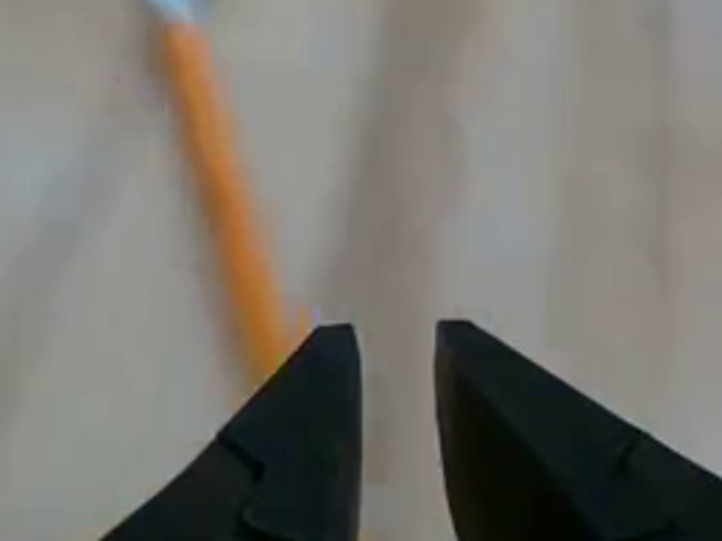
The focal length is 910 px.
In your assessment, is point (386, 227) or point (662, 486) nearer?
point (662, 486)

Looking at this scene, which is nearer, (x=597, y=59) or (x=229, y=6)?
(x=229, y=6)

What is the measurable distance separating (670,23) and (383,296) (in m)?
0.13

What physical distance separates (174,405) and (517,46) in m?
0.12

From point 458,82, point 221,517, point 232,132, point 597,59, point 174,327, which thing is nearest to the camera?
point 221,517

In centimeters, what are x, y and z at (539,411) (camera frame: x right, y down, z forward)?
(1.5, 1.2, 8.1)

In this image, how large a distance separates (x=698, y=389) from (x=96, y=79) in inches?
5.24

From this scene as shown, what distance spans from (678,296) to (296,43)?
0.10 meters

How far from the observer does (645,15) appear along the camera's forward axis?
24.3 centimetres

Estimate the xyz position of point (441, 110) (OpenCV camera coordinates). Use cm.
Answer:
(1.7, -3.5, 19.6)

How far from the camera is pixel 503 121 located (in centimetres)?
20.1

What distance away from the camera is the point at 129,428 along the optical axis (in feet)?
0.45

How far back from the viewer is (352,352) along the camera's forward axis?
97 mm

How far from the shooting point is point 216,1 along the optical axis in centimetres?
18.5

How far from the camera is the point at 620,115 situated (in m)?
0.22

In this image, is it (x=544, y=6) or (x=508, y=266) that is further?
(x=544, y=6)

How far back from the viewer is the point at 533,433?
7.7cm

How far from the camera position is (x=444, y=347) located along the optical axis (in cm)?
10.1

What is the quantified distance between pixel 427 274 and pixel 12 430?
0.262 ft

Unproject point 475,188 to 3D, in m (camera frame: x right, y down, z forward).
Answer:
(0.023, -0.017, 0.189)

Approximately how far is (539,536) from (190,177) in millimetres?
107

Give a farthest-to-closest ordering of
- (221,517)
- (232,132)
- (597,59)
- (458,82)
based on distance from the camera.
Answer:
(597,59)
(458,82)
(232,132)
(221,517)

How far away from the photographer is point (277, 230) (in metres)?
0.17
